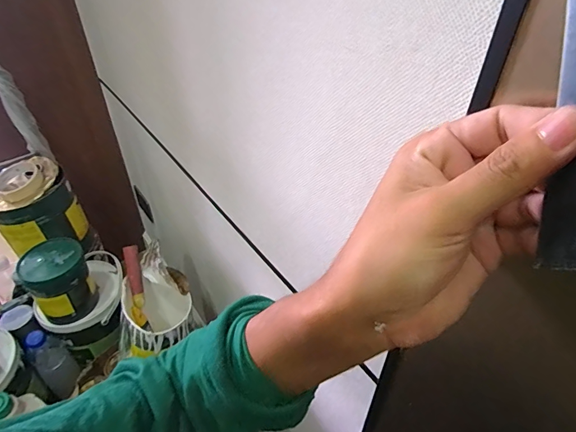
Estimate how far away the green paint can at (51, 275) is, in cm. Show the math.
Opposite edges: (39, 244), (74, 322)
Actual size ~ 16.3 cm
Size in pixels = sqrt((74 - 39)**2 + (322 - 244)**2) = 85 px
Focal length ~ 380 px
Depth = focal length * actual size / size in pixels = 380 * 16.3 / 85 = 72.9 cm
